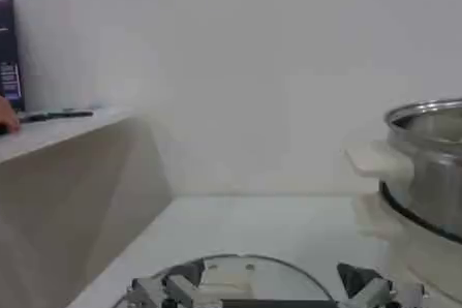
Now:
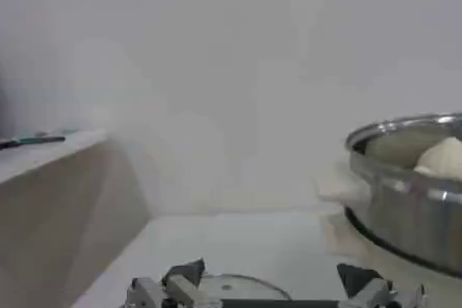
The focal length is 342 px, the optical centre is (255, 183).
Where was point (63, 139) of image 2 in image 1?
[90, 114]
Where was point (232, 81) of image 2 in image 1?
[260, 61]
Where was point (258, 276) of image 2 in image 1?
[282, 258]
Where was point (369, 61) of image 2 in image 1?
[405, 43]
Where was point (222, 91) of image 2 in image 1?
[250, 71]
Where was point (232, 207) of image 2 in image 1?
[254, 190]
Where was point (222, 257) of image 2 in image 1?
[246, 239]
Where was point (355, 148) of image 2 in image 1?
[394, 123]
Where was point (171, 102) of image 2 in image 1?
[198, 81]
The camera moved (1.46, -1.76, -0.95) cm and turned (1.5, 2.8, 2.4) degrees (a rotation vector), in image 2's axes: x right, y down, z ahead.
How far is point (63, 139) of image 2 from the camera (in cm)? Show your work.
In image 1: (90, 114)
Lens distortion: small
Without the rotation = (90, 114) rotated by (-1.5, -2.8, -2.4) degrees = (67, 129)
Parallax in y = 129 - 139 = -10 px
Pixels from centre = 129 - 183 = -54 px
Depth = (focal length * move down - pixels from centre * move ahead) / parallax = (342 * (-1.76) - (-54) * (-0.95)) / (-10) = (-601.92 - 51.3) / (-10) = -653.22 / (-10) = 65.3 cm
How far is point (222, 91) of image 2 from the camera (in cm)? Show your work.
In image 1: (250, 71)
Lens distortion: small
Without the rotation = (250, 71) rotated by (-1.5, -2.8, -2.4) degrees = (229, 81)
Parallax in y = 81 - 91 = -10 px
Pixels from centre = 81 - 183 = -102 px
Depth = (focal length * move down - pixels from centre * move ahead) / parallax = (342 * (-1.76) - (-102) * (-0.95)) / (-10) = (-601.92 - 96.9) / (-10) = -698.82 / (-10) = 69.9 cm
